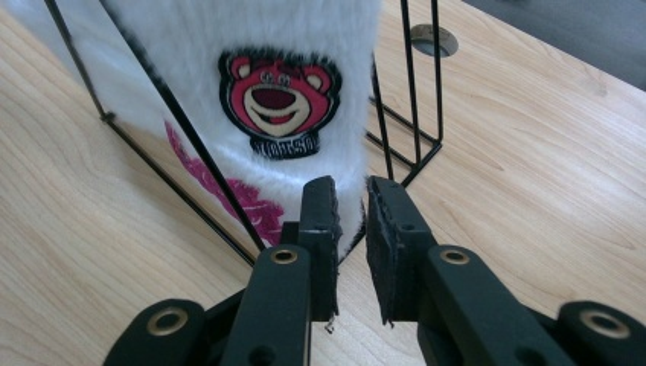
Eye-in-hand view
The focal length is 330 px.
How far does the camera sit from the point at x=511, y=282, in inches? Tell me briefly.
Along the camera's viewing axis, the point at x=511, y=282 is 8.1 in out.
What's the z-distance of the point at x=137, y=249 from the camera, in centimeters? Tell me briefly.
The range from the camera to the point at x=137, y=249 is 19.2 cm.
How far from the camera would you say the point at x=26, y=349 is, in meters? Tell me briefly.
The camera is separated from the point at x=26, y=349 by 0.164 m.
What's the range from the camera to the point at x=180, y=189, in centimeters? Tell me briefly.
The distance from the camera to the point at x=180, y=189 is 21.3 cm.
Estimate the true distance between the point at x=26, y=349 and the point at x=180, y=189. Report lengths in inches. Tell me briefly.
A string stretched from the point at x=26, y=349 to the point at x=180, y=189 would measure 4.2 in.
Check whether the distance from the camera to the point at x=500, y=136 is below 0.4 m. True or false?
true
